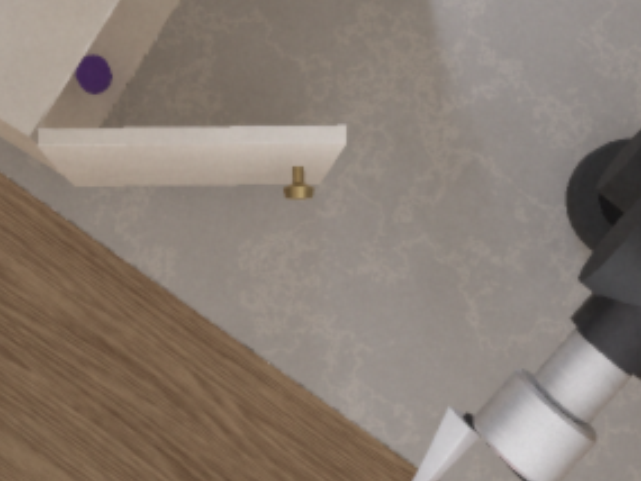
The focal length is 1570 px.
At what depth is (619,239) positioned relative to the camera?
114.6cm

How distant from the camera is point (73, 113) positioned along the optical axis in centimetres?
150.4

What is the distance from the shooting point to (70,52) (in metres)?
1.20

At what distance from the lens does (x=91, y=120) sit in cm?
150.4

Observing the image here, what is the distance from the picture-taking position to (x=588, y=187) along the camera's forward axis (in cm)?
151.2
